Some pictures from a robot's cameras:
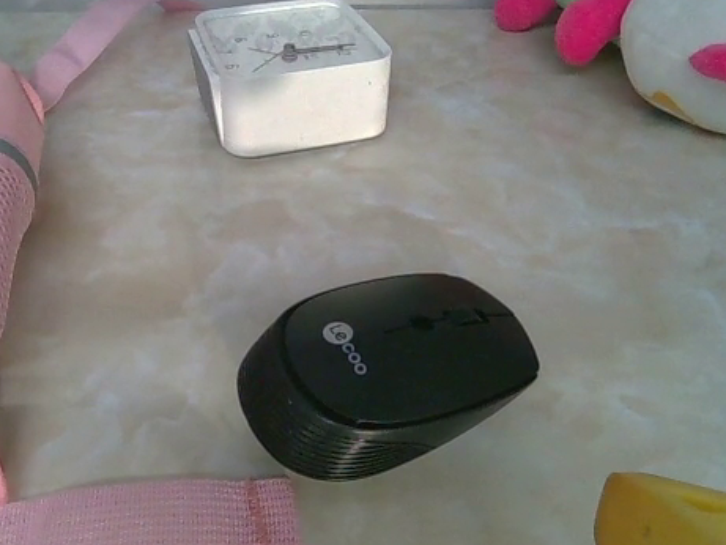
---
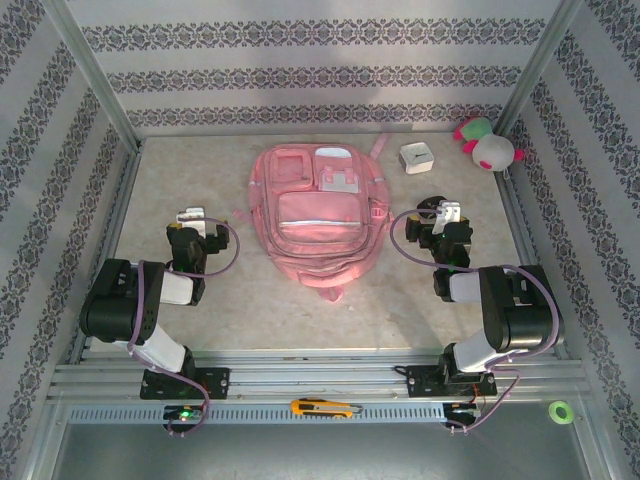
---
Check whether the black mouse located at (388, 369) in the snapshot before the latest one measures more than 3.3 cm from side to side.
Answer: yes
